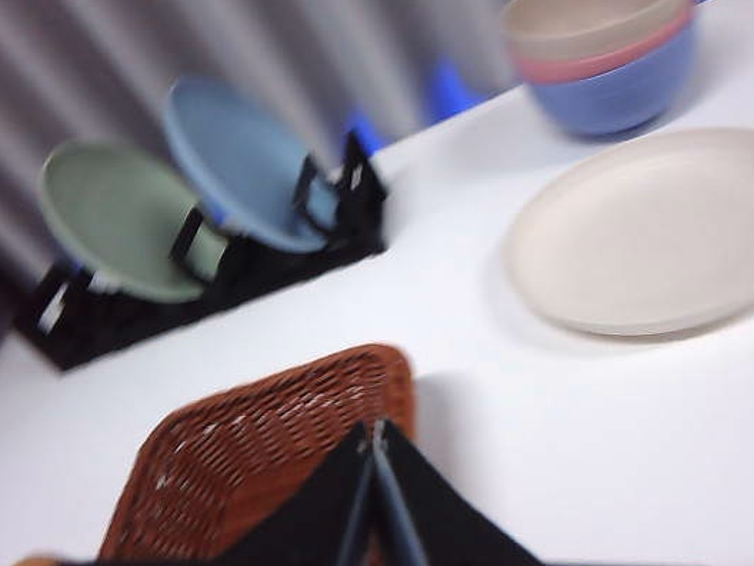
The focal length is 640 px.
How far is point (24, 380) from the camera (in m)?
0.760
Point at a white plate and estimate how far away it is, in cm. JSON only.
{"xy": [663, 230], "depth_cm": 44.2}
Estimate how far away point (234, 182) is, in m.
0.592
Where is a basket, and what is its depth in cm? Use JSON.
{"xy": [264, 445], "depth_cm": 43.4}
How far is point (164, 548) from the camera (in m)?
0.396
